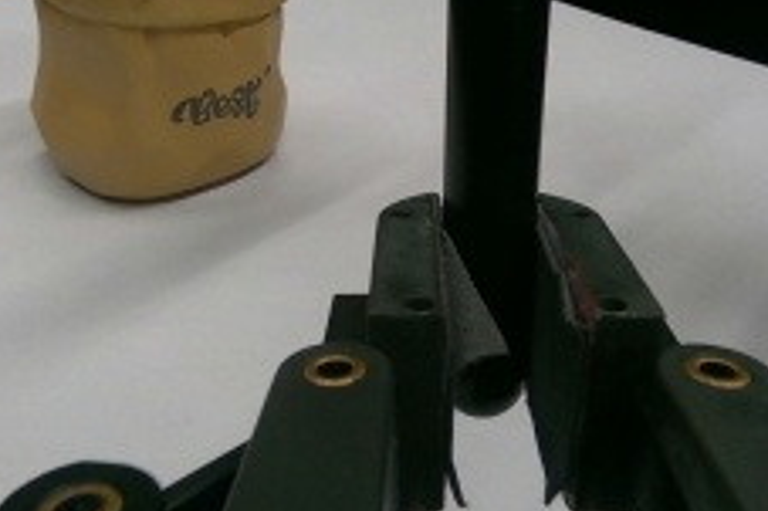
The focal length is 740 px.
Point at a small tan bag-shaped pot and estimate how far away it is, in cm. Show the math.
Pixel: (157, 99)
Opposite edges: (41, 57), (277, 51)
Span in the image = sqrt((277 - 41)^2 + (57 - 51)^2) = 236 px
Actual span ≈ 7.3 cm
Depth = focal length * actual span / span in the image = 740 * 7.3 / 236 = 22.9 cm
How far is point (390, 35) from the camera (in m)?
0.41
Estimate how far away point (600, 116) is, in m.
0.36
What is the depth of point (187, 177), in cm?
24.1
